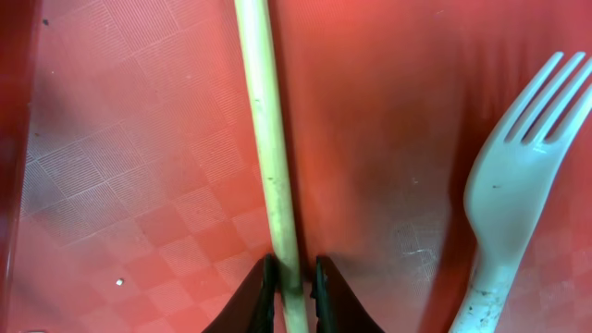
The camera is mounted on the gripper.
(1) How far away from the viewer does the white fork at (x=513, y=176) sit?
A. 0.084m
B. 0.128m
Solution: A.
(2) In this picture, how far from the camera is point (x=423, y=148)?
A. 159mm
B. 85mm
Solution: B.
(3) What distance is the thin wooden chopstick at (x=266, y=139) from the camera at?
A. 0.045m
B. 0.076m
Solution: B.
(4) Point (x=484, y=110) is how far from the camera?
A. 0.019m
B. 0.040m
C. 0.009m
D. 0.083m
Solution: D.
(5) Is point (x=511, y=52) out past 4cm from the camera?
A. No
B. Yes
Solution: B.
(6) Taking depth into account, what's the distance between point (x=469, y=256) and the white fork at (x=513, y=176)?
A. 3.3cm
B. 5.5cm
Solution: A.
